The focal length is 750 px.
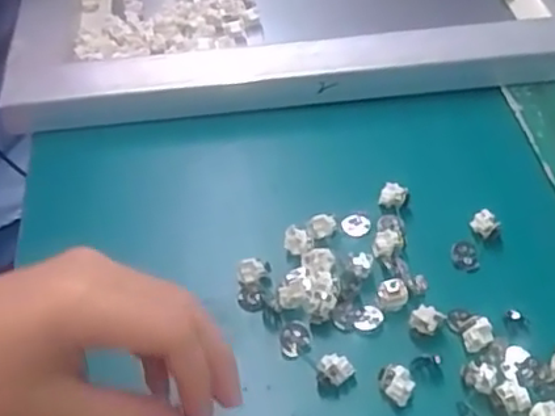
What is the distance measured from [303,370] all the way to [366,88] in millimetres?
200

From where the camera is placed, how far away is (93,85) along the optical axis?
46.7 cm

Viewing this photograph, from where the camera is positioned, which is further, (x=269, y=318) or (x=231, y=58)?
(x=231, y=58)

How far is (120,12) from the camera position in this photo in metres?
0.556

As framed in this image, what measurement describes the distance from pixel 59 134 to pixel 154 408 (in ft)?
0.794

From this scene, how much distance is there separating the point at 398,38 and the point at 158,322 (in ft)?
0.951

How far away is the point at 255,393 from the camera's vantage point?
13.90 inches

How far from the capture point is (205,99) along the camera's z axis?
47.6 centimetres

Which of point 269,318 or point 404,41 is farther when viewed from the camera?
point 404,41

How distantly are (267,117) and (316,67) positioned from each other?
47 millimetres

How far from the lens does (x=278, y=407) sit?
0.350 metres

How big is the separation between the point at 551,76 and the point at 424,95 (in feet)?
0.279

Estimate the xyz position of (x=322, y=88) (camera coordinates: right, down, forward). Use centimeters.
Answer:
(2.9, -7.7, 47.9)

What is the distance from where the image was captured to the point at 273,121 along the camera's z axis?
49.6 cm

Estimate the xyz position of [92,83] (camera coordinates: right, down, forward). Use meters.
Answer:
(-0.116, -0.078, 0.468)

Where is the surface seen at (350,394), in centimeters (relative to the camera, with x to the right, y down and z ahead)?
(3.5, 8.8, 35.7)

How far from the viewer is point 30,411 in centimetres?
27.9

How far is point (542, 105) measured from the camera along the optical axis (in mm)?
482

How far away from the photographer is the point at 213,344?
0.297 metres

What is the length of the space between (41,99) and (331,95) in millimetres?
183
